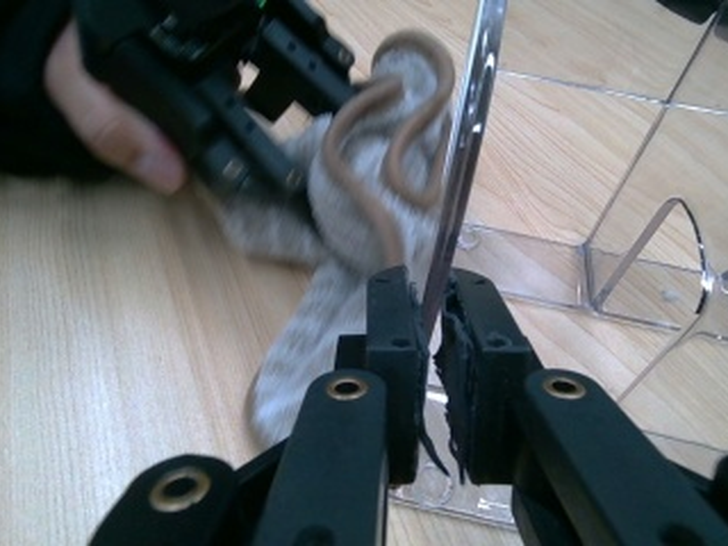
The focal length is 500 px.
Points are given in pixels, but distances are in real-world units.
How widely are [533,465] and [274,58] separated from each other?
0.581 ft

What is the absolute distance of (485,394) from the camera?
0.252 feet

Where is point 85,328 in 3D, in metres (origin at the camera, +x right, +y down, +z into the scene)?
(-0.113, 0.023, 0.205)

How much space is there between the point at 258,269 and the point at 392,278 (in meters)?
0.133

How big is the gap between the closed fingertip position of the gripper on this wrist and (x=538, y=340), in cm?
12.3

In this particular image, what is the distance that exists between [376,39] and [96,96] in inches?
10.54

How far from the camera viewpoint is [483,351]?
0.249ft

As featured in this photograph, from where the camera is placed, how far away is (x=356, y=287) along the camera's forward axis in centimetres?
19.6

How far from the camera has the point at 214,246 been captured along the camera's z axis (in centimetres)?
23.8

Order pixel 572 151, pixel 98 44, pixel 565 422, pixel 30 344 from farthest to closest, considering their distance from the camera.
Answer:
pixel 572 151 → pixel 30 344 → pixel 98 44 → pixel 565 422

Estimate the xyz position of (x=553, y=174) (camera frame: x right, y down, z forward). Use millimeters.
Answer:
(115, -60, 294)

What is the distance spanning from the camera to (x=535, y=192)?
0.281m

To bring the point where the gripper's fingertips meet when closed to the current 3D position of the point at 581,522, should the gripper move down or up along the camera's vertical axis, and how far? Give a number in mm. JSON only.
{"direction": "down", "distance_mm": 21}

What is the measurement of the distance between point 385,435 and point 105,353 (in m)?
0.171

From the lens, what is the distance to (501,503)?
0.169 m

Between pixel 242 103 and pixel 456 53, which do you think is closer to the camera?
pixel 242 103

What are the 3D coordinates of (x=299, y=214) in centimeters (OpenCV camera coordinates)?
(-2.5, -2.3, 19.7)

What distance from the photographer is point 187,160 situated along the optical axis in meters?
0.179

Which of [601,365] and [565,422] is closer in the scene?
[565,422]

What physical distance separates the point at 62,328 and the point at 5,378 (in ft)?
0.084

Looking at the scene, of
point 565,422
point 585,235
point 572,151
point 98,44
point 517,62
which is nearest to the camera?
point 565,422

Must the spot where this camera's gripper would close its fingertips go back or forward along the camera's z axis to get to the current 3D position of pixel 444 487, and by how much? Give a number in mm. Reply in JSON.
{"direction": "forward", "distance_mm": 60}

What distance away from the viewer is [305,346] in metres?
0.198

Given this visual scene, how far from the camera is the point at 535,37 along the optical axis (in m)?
0.415

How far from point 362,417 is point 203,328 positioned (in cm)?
15.8

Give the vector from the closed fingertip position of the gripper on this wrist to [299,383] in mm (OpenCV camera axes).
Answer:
(-38, 36, 78)

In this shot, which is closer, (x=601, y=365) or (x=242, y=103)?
(x=242, y=103)
